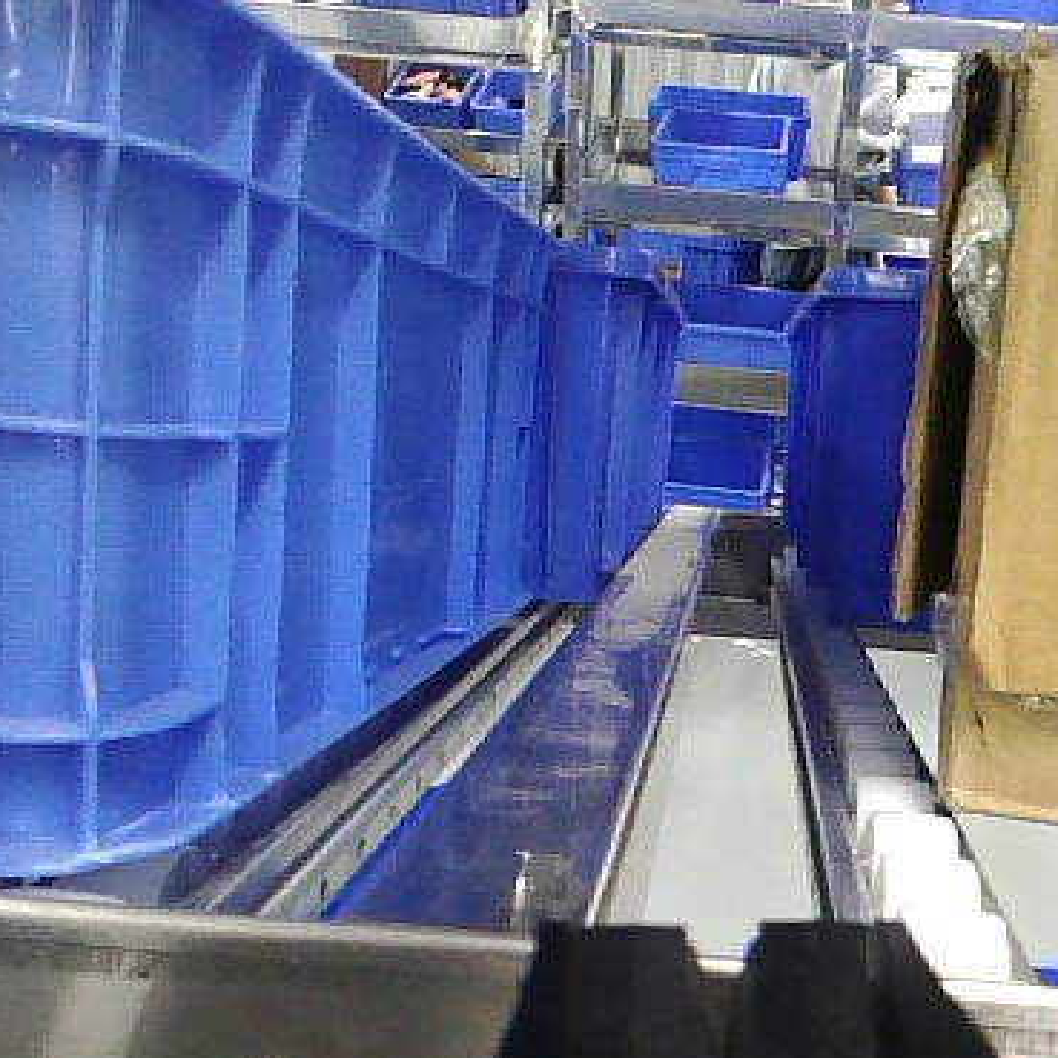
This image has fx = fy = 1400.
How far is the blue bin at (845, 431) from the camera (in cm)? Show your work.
Real span: about 16.3 cm
Edge pixels: (828, 601), (862, 267)
Span in the image = sqrt((862 - 828)^2 + (601 - 267)^2) = 336 px
Depth = focal length * real span / span in the image = 1400 * 16.3 / 336 = 67.9 cm
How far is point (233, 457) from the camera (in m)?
0.280
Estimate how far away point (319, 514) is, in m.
0.347
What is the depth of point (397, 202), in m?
0.372
